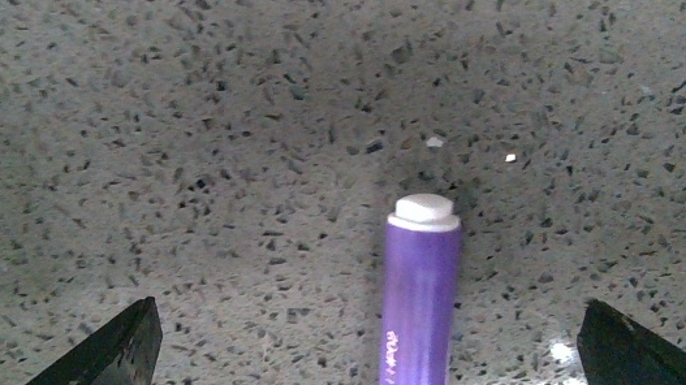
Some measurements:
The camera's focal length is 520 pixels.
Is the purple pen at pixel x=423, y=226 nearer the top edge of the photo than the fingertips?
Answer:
yes
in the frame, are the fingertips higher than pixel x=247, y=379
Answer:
yes
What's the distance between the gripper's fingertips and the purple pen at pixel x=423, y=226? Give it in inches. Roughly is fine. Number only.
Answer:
1
